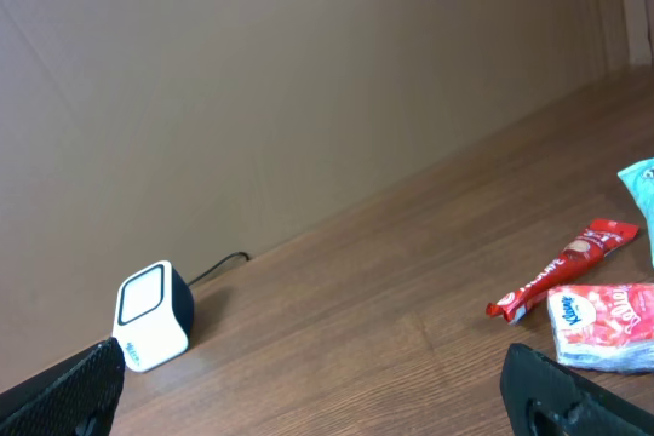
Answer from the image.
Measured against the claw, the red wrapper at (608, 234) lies right.
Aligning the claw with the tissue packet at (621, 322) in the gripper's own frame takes 18.9 cm to the right and 8.7 cm down.
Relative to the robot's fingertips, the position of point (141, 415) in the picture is lower.
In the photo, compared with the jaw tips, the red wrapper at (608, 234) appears higher.
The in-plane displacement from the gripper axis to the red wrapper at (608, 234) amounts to 25.1 cm to the right and 8.1 cm down.
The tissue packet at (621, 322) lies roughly 24.0 cm from the fingertips.
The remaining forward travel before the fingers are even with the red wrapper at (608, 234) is 22.6 cm.
